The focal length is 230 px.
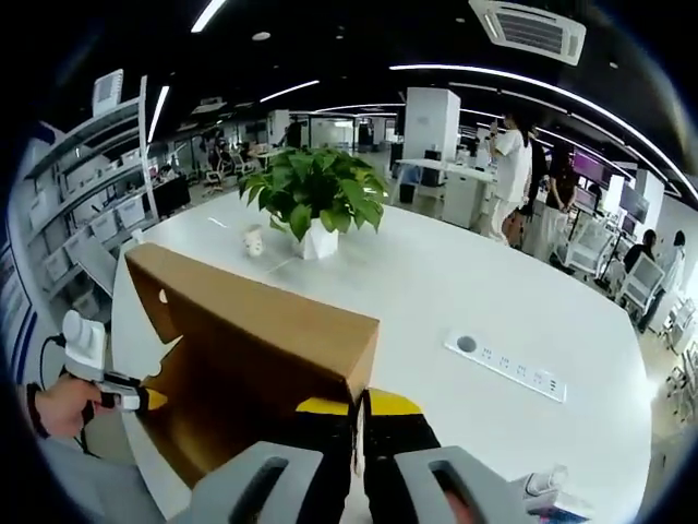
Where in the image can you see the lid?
(256,322)

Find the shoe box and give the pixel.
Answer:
(251, 349)

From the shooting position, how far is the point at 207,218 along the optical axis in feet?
3.135

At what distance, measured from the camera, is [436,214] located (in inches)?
128.73

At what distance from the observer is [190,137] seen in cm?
371.3

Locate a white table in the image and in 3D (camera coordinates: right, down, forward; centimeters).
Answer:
(524, 295), at (46.5, 3.9, 52.6)

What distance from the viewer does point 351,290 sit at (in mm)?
529

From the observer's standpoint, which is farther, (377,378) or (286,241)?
(286,241)

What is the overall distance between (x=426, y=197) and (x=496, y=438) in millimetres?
4264

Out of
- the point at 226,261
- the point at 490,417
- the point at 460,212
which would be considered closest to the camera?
the point at 490,417

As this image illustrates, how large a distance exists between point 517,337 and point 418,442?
48.2 centimetres

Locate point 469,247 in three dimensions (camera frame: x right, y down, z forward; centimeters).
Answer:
(39.3, -12.0, 74.3)

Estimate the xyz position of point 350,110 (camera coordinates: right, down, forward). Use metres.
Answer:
(-0.206, -4.555, 4.931)

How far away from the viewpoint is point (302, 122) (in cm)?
519.7

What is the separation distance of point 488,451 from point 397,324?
0.293 meters

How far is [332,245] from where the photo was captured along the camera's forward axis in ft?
2.119

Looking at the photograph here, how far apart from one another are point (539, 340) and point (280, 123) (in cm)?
691.7

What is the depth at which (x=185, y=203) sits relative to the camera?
1.945 metres

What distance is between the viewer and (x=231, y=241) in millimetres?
731
